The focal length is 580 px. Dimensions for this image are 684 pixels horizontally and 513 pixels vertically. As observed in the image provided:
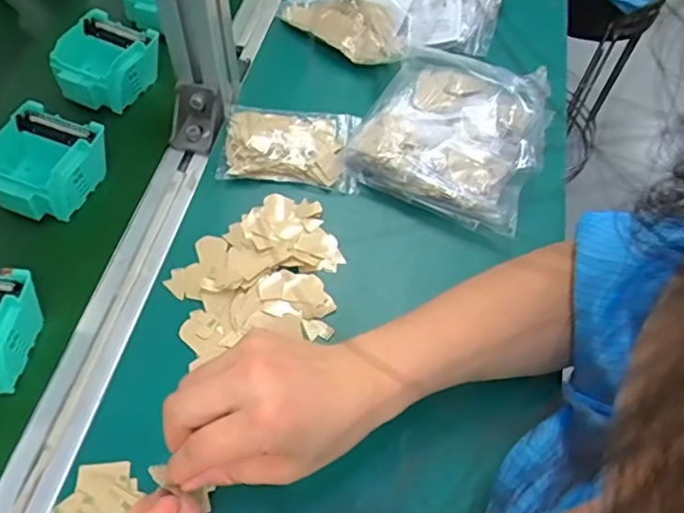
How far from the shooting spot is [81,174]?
0.453m

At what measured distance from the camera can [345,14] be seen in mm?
545

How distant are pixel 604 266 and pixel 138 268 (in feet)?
1.050

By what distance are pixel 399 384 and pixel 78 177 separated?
11.91 inches

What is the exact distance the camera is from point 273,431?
0.859 ft

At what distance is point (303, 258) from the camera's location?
0.438m

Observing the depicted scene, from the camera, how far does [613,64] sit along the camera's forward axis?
3.881ft

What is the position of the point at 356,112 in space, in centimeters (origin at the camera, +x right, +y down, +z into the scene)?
(1.4, -13.9, 55.7)

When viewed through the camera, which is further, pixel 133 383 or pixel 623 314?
pixel 133 383

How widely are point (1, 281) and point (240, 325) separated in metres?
0.161

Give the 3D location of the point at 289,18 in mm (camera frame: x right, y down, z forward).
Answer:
(-51, -233, 569)

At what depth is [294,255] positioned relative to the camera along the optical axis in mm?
439

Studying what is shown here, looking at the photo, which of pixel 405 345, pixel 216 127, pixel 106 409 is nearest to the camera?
pixel 405 345

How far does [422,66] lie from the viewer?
1.751ft

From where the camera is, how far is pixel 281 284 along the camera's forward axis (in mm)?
429

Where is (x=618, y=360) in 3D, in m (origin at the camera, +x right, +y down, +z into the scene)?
(0.162, 0.061, 0.338)

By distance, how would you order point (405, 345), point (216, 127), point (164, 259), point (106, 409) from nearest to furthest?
point (405, 345)
point (106, 409)
point (164, 259)
point (216, 127)

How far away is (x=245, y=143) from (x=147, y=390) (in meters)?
0.209

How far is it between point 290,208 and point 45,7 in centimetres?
37.6

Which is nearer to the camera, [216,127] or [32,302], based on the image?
[32,302]

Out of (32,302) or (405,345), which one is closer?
(405,345)

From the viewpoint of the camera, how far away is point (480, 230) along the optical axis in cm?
45.8

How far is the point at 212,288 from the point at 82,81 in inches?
9.02
